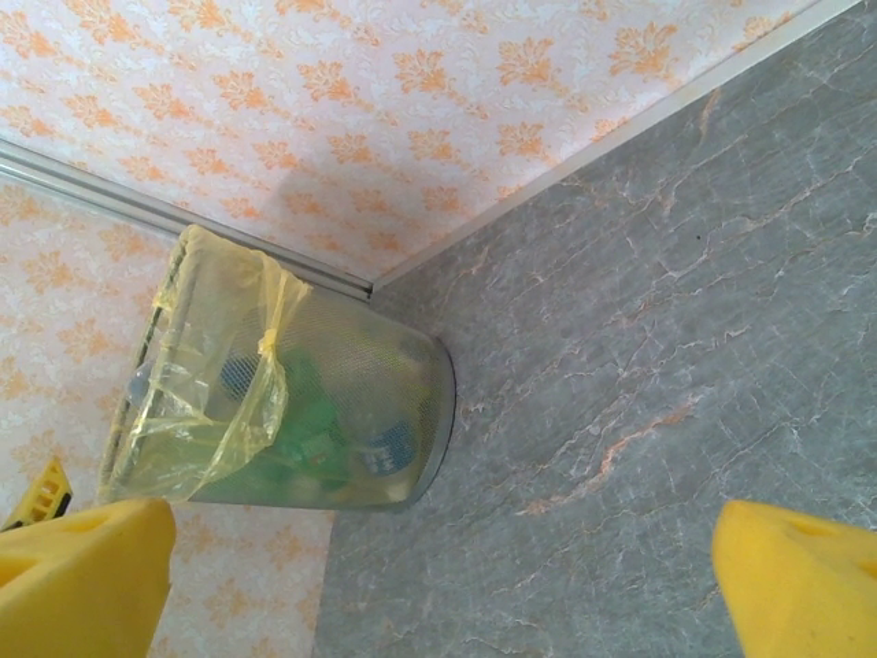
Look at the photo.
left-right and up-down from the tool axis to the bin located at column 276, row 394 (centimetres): left: 13.2, down: 16.0
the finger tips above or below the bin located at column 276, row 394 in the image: below
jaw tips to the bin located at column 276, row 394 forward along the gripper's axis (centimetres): 28.4
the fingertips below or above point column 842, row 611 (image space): above
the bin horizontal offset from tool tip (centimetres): left: 13.2
